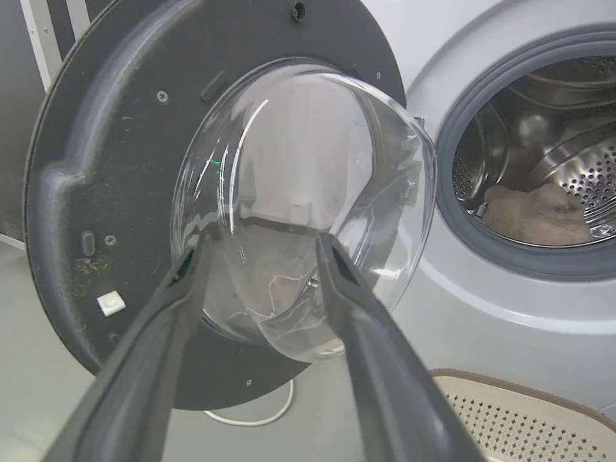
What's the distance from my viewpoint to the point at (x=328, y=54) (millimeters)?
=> 302 mm.
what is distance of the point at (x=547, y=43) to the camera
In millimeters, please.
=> 401 mm.
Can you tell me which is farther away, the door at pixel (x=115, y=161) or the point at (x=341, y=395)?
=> The point at (x=341, y=395).
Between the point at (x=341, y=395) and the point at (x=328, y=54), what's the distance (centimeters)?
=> 65.4 cm.
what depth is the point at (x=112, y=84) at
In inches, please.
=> 7.3 in.
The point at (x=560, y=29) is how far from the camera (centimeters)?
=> 38.8 cm.
